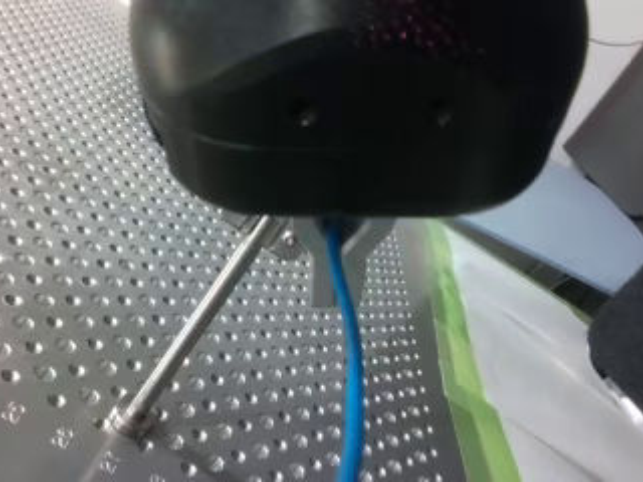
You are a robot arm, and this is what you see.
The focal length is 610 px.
Work out whether the spot at pixel column 635, row 294 or the spot at pixel column 613, row 79 is the more distant one.
[A] the spot at pixel column 613, row 79 [B] the spot at pixel column 635, row 294
A
Pick the farther one: the spot at pixel column 412, row 416 or the spot at pixel column 416, row 362.
[A] the spot at pixel column 416, row 362 [B] the spot at pixel column 412, row 416
A
I'm trying to figure out if the spot at pixel column 63, row 29 or the spot at pixel column 45, row 221 is closer to the camera. Which?
[A] the spot at pixel column 63, row 29 [B] the spot at pixel column 45, row 221
B
Is the spot at pixel column 41, row 262 nearer than 5.6 in to the camera or not?
[A] No [B] Yes
A
